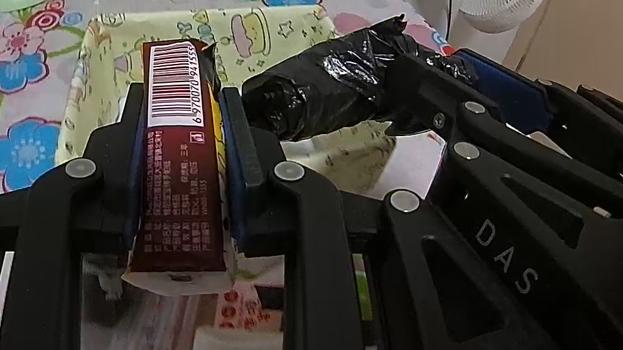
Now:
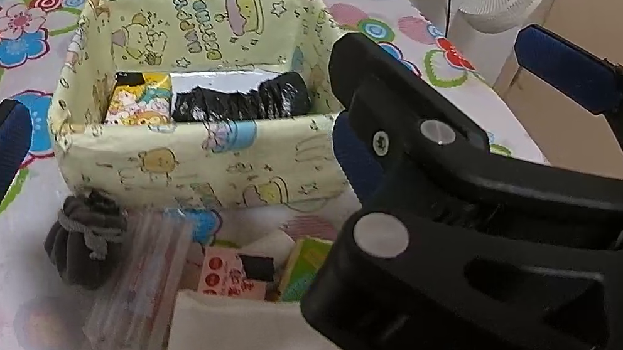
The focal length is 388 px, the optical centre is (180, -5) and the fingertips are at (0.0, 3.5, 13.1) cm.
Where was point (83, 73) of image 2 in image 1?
[87, 109]
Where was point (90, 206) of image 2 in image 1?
[102, 247]
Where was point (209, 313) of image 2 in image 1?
[226, 347]
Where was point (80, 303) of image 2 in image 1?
[97, 339]
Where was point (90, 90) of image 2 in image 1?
[95, 123]
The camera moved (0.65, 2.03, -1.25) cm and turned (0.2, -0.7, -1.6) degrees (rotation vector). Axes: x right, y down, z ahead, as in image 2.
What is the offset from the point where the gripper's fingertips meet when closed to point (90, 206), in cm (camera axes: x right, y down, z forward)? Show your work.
Match in image 1: (102, 247)
Lens distortion: too large to triangulate
Depth by eye ≈ 20.0 cm
Right of the camera ≈ -5.3 cm
Down from the camera ≈ 12.4 cm
From the fingertips = (right, down, depth) - fingertips = (-5.3, 12.4, 20.0) - (0.0, 3.5, 13.1) = (-5.3, 8.9, 6.9) cm
Between the fingers? no
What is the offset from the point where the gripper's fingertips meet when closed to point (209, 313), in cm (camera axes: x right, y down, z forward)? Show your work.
Match in image 1: (226, 347)
Lens distortion: too large to triangulate
Depth by eye ≈ 14.5 cm
Right of the camera ≈ 1.5 cm
Down from the camera ≈ 15.9 cm
From the fingertips = (right, down, depth) - fingertips = (1.5, 15.9, 14.5) - (0.0, 3.5, 13.1) = (1.5, 12.4, 1.4) cm
Between the fingers? no
